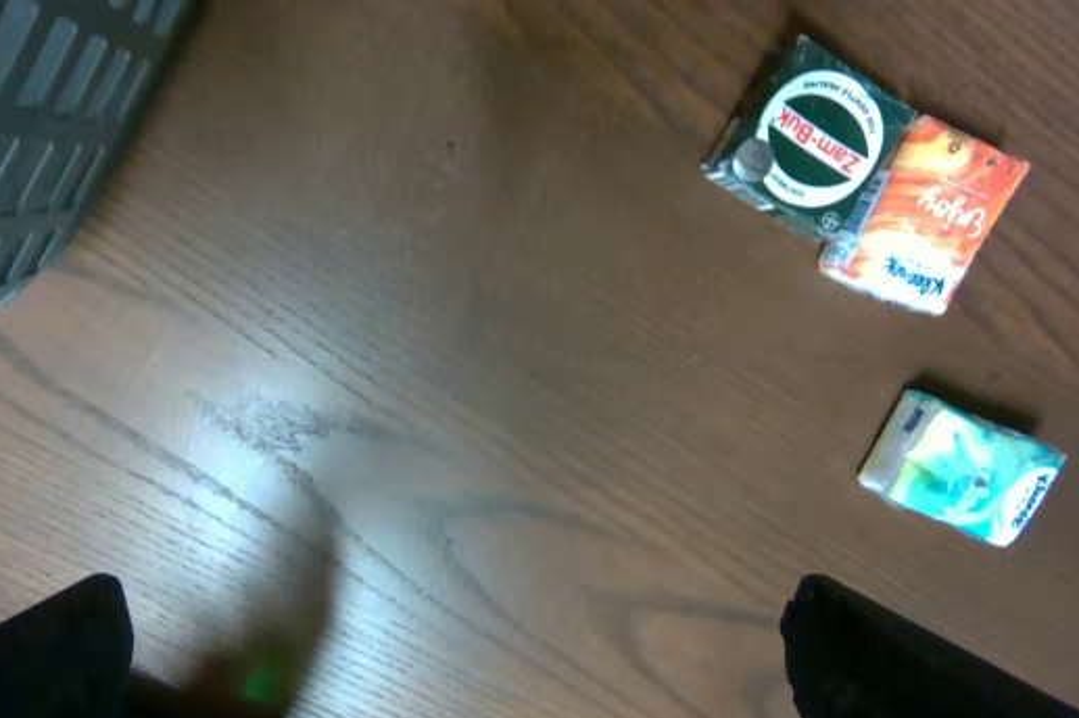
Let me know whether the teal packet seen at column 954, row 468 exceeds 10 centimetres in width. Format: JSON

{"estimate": false}

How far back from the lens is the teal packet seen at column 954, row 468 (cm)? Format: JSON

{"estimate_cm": 31.8}

